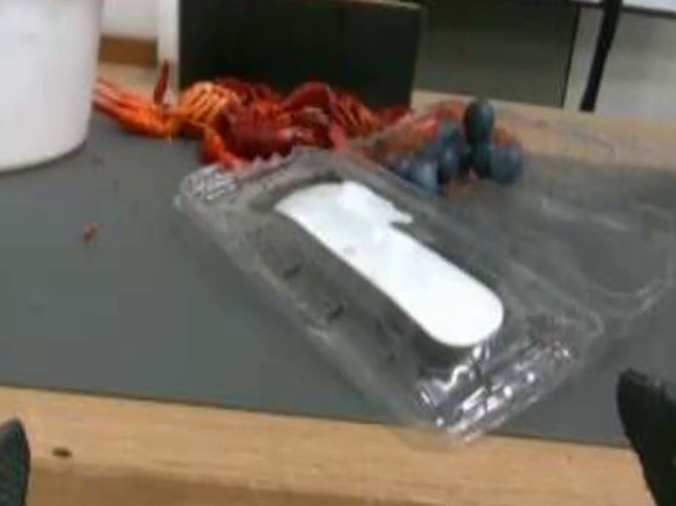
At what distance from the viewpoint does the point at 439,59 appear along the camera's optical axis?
2.832 meters

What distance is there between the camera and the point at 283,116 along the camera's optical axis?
50.5 cm

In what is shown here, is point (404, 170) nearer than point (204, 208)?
No

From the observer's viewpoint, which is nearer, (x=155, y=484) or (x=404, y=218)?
(x=155, y=484)

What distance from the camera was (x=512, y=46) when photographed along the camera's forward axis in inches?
110.58

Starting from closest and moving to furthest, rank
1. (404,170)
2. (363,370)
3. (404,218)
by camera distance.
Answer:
1. (363,370)
2. (404,218)
3. (404,170)

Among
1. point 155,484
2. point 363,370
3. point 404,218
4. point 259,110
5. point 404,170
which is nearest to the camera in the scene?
point 155,484

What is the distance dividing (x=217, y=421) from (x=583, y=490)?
120mm

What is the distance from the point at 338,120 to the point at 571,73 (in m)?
2.634

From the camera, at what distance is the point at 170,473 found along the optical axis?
0.210 metres

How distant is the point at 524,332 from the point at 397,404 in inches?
2.33

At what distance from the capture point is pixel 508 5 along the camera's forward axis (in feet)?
9.097

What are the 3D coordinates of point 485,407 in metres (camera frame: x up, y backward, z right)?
(-0.041, -0.255, 0.051)

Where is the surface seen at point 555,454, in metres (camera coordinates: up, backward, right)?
(-0.052, -0.249, 0.074)

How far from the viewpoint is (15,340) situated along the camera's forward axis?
25.6cm

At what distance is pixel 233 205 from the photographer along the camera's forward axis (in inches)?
14.11

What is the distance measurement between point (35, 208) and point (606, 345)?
11.26 inches

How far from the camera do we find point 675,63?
3.031 m

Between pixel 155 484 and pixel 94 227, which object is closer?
pixel 155 484

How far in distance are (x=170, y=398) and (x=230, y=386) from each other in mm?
23

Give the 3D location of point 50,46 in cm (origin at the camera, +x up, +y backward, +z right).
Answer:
(9.0, -40.5, -16.7)

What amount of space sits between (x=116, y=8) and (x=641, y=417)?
76.8 centimetres

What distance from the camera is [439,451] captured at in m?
0.243
